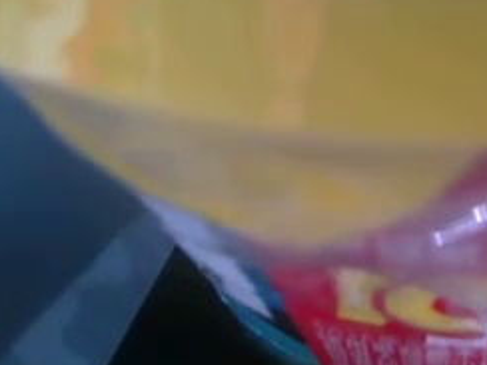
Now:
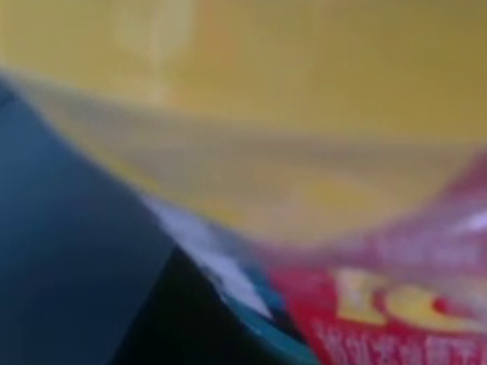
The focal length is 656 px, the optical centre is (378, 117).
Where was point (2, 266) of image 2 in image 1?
out of view
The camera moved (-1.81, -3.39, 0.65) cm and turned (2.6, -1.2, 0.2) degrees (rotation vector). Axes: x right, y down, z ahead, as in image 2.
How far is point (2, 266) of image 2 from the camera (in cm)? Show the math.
In image 1: out of view, so can't triangulate
Depth ≈ 25.2 cm
